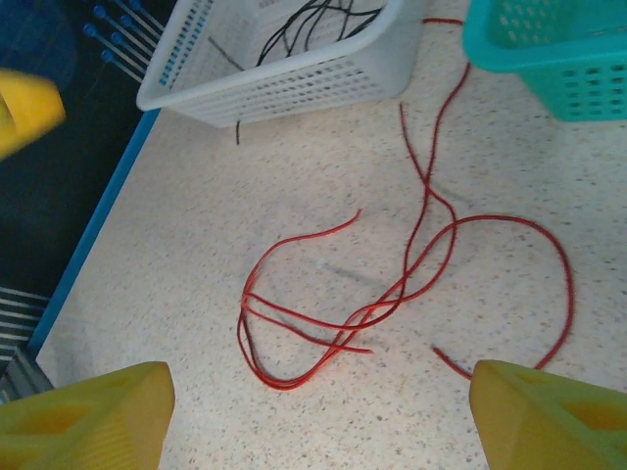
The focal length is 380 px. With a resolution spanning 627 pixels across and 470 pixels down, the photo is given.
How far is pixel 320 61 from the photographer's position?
0.289 m

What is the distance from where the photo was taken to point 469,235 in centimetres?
28.4

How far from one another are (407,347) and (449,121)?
0.633 feet

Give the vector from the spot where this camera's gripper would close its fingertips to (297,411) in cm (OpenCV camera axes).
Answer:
(-1.6, 10.6, 21.8)

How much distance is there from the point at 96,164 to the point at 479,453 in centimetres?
72.0

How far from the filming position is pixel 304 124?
0.435 meters

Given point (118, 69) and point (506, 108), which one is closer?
point (506, 108)

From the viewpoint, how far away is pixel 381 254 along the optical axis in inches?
12.60

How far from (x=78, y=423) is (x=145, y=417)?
0.018 meters

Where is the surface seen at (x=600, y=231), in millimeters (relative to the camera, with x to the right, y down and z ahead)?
(179, -5, 238)

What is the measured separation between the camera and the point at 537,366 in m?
0.227

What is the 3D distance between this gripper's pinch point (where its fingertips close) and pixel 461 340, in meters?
0.198

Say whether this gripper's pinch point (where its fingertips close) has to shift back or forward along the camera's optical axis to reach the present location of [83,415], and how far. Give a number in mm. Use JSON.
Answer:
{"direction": "back", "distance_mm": 26}

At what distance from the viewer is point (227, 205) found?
0.461 meters

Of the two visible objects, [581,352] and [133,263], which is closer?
[581,352]

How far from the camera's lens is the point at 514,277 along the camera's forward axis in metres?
0.256

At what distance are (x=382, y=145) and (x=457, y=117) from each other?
0.227 ft

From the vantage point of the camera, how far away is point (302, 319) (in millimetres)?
341

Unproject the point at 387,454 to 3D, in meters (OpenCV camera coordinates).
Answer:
(0.050, 0.148, 0.261)

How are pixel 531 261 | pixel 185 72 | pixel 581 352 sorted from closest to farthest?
pixel 581 352 → pixel 531 261 → pixel 185 72

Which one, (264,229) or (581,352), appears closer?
(581,352)

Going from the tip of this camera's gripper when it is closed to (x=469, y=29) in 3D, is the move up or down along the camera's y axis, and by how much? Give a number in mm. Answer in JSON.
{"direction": "up", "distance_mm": 155}

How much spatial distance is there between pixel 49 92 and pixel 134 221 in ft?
1.281

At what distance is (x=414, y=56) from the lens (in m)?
0.366

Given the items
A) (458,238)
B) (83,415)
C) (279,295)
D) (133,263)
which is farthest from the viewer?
(133,263)

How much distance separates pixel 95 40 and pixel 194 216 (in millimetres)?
406

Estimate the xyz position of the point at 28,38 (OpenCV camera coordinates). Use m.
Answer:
(-0.434, -0.305, 0.577)
